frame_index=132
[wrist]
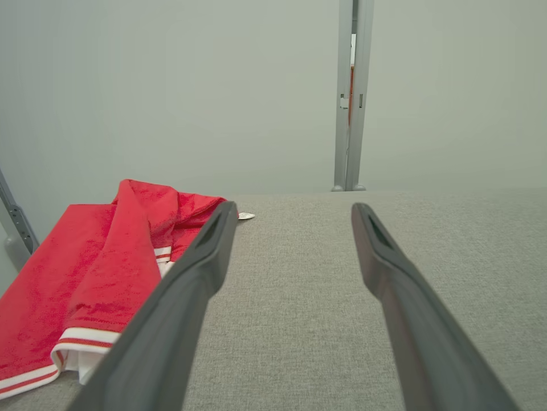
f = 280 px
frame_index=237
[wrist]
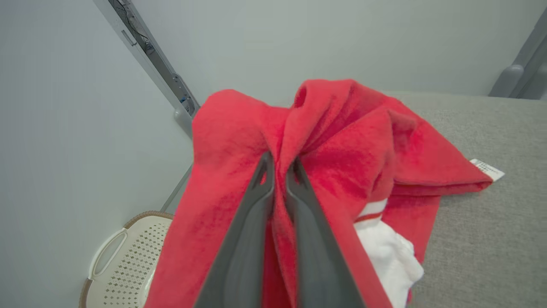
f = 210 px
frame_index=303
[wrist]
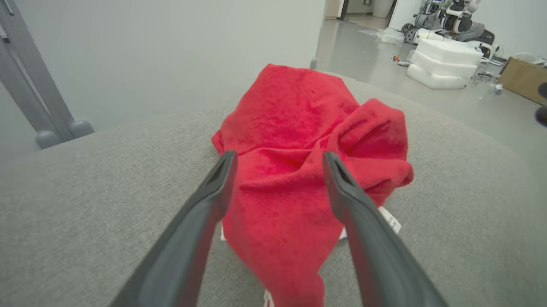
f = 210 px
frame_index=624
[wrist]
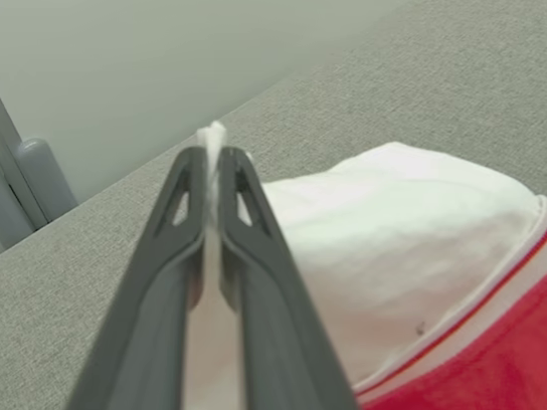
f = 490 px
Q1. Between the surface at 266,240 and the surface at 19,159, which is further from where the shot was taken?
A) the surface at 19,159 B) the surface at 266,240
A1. A

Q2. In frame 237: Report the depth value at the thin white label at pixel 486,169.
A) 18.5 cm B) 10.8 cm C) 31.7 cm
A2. A

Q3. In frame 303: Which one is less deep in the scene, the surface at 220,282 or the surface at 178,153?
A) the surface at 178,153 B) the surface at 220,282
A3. B

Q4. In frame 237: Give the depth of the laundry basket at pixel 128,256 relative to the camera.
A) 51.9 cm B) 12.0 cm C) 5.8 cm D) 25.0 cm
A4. A

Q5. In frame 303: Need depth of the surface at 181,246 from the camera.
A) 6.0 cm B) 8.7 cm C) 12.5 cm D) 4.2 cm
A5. A

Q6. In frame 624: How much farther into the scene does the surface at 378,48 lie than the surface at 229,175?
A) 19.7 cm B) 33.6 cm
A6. B

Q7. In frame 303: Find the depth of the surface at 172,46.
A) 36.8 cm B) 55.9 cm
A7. B

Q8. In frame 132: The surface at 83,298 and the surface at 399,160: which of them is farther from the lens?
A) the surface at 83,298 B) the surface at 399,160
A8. B

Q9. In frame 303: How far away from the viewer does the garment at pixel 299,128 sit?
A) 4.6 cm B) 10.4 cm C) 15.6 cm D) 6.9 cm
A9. C

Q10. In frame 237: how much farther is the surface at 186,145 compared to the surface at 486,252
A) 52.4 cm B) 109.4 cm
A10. A

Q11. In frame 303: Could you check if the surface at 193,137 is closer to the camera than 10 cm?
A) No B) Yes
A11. A

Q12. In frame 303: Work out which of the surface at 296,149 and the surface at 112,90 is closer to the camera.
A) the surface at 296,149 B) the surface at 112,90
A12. A

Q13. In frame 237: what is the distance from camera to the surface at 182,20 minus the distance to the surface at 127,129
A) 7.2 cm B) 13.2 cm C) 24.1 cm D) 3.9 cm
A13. B

